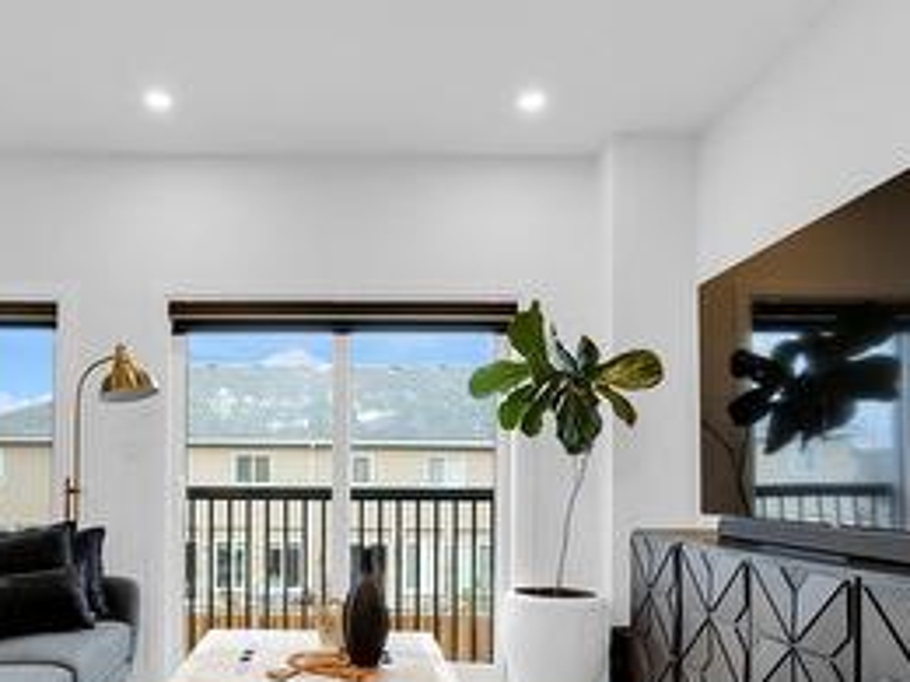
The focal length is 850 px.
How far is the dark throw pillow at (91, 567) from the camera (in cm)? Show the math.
Edge pixels: (96, 525), (95, 619)
Real size ~ 40.5 cm
Apparent size = sqrt((96 - 95)**2 + (619 - 525)**2) = 94 px
Distance from the camera = focal length * real size / apparent size = 850 * 40.5 / 94 = 366.2 cm
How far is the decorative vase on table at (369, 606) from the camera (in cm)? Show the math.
Edge pixels: (366, 546), (366, 669)
Real size ~ 38.9 cm
Apparent size = 669 - 546 = 123 px
Distance from the camera = focal length * real size / apparent size = 850 * 38.9 / 123 = 268.8 cm
